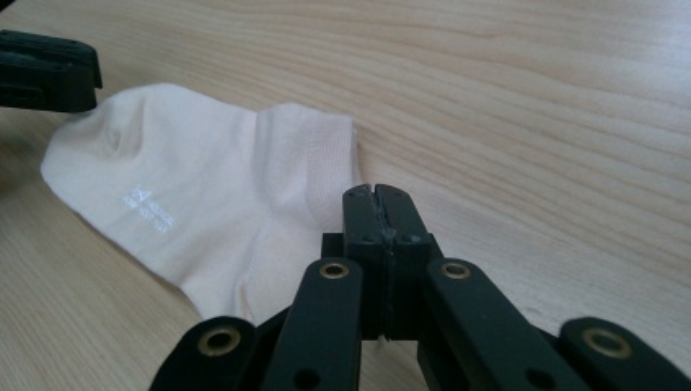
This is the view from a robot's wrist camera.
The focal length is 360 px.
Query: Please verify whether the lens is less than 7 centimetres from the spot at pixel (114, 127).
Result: no
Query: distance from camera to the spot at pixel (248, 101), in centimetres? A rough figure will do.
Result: 19 centimetres
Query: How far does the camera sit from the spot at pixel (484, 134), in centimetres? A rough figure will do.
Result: 14 centimetres
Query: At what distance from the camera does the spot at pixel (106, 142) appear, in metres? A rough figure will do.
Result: 0.18 metres
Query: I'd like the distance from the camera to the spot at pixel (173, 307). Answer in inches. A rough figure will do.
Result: 5 inches
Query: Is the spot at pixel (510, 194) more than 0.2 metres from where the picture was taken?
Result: no
